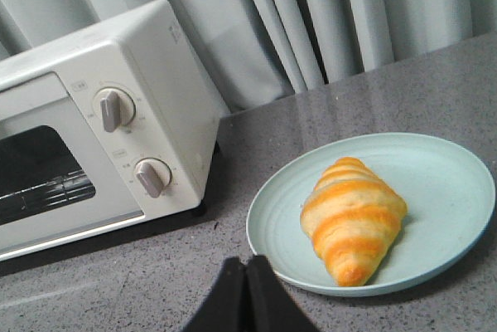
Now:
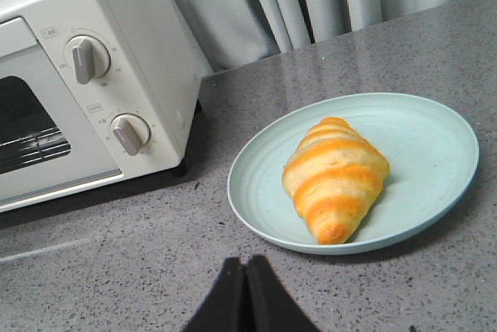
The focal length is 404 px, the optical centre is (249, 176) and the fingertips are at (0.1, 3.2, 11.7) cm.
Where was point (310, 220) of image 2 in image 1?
[329, 261]
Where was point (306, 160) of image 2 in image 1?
[323, 201]
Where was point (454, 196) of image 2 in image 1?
[473, 236]
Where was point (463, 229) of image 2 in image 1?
[484, 270]
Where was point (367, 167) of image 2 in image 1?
[384, 207]
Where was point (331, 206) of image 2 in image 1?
[349, 247]
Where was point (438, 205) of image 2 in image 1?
[457, 245]
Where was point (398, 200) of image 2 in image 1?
[416, 240]
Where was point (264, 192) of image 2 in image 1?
[283, 233]
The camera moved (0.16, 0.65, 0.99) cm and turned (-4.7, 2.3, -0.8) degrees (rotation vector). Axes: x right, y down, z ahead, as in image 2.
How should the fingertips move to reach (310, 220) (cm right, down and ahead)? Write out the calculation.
In image 1: (329, 261)
Lens distortion: small
With the camera's turn undone = (329, 261) rotated by (4.7, -2.3, 0.8) degrees = (310, 227)
Shift in y = 227 − 220 = 7 px, too small to triangulate
Estimated depth ≈ 29.6 cm
Right of the camera = (x − centre x) × depth ÷ focal length = (310 − 249) × 29.6 ÷ 404 = 4.5 cm
Down from the camera = (y − centre y) × depth ÷ focal length = (220 − 176) × 29.6 ÷ 404 = 3.2 cm
Offset = (right, down, depth) − fingertips = (4.5, 3.2, 29.6) − (0.1, 3.2, 11.7) = (4.4, 0.0, 17.9) cm
Is that point where the fingertips would close? no
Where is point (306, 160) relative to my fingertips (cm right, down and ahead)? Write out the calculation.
In image 1: (323, 201)
Lens distortion: small
With the camera's turn undone = (323, 201) rotated by (4.7, -2.3, 0.8) degrees = (306, 169)
Shift in y = 169 − 160 = 9 px, too small to triangulate
Estimated depth ≈ 31.7 cm
Right of the camera = (x − centre x) × depth ÷ focal length = (306 − 249) × 31.7 ÷ 404 = 4.5 cm
Down from the camera = (y − centre y) × depth ÷ focal length = (160 − 176) × 31.7 ÷ 404 = -1.3 cm
Offset = (right, down, depth) − fingertips = (4.5, -1.3, 31.7) − (0.1, 3.2, 11.7) = (4.4, -4.5, 20.0) cm
Is that point where the fingertips would close? no
